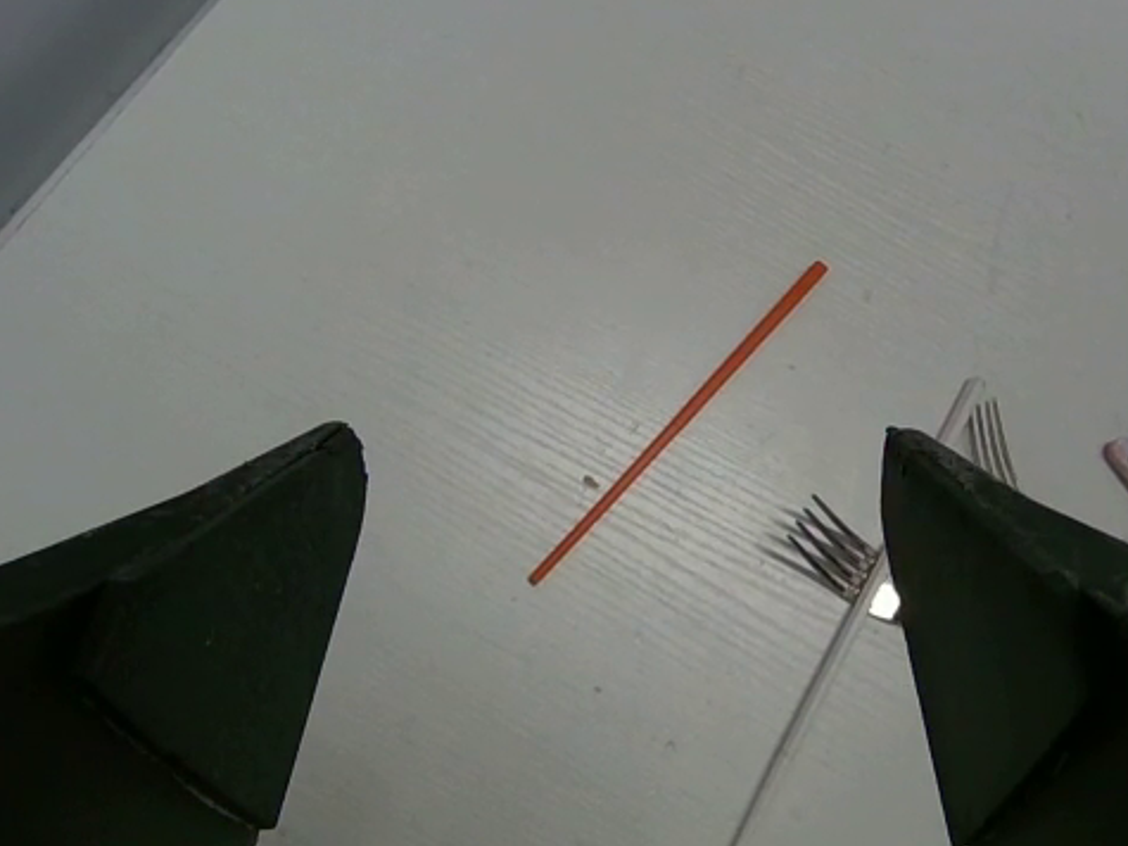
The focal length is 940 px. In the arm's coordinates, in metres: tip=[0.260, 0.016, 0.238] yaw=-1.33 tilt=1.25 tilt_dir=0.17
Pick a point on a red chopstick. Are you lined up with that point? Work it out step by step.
Red chopstick: pixel (808, 279)
Spot straight below the gripper: (516, 587)
Gap right in the image ≈ 0.122 m
Gap up in the image ≈ 0.138 m
Image right, in the arm's axes = (cos(yaw), sin(yaw)) = (cos(-1.33), sin(-1.33)) = (0.238, -0.971)
Image up, in the arm's axes = (-sin(yaw), cos(yaw)) = (0.971, 0.238)
Move = gap right × image right + gap up × image up = 0.122 × (0.238, -0.971) + 0.138 × (0.971, 0.238) = (0.163, -0.086) m
Target = tip + move = (0.260, 0.016) + (0.163, -0.086) = (0.423, -0.070) m
Distance to move = √(0.163² + (-0.086)²) = 0.184 m
Lined up (within 0.02 m)? 0.184 ≥ 0.02, so no
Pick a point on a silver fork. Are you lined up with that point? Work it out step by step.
Silver fork: pixel (829, 547)
Spot straight below the gripper: (516, 587)
Gap right in the image ≈ 0.128 m
Gap up in the image ≈ 0.019 m
Image right, in the arm's axes = (cos(yaw), sin(yaw)) = (cos(-1.33), sin(-1.33)) = (0.238, -0.971)
Image up, in the arm's axes = (-sin(yaw), cos(yaw)) = (0.971, 0.238)
Move = gap right × image right + gap up × image up = 0.128 × (0.238, -0.971) + 0.019 × (0.971, 0.238) = (0.049, -0.120) m
Target = tip + move = (0.260, 0.016) + (0.049, -0.120) = (0.309, -0.104) m
Distance to move = √(0.049² + (-0.120)²) = 0.130 m
Lined up (within 0.02 m)? 0.130 ≥ 0.02, so no
